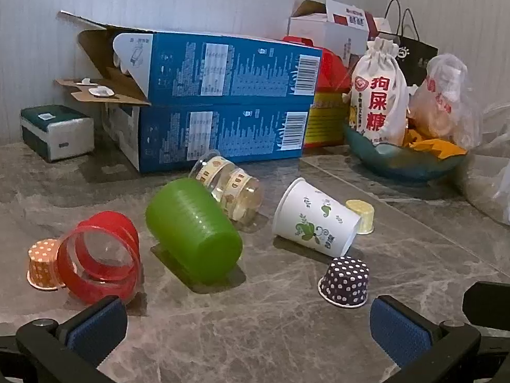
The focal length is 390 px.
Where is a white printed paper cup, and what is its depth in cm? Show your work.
Position in the image: (309, 218)
Edges: (279, 201), (353, 238)
Span in the image = √((353 − 279)² + (238 − 201)²) = 83 px
Actual span ≈ 8.4 cm
Depth = focal length × actual span / span in the image = 390 × 8.4 / 83 = 39.5 cm
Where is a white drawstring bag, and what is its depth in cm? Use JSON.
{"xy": [378, 98], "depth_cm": 59.3}
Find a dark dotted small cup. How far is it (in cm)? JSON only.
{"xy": [344, 286], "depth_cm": 33.2}
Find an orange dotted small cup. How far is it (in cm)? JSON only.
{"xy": [43, 277], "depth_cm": 29.9}
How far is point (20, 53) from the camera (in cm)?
55.9
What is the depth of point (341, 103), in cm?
74.7
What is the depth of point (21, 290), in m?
0.295
